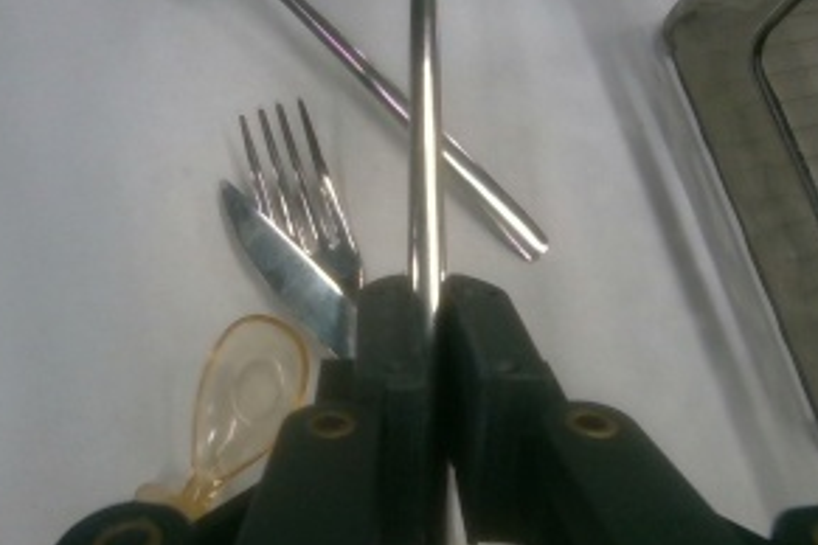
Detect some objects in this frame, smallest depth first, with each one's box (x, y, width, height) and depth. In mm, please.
silver knife: [222, 183, 135, 174]; 168 mm
clear amber plastic spoon: [135, 315, 174, 205]; 168 mm
silver fork: [239, 98, 124, 197]; 182 mm

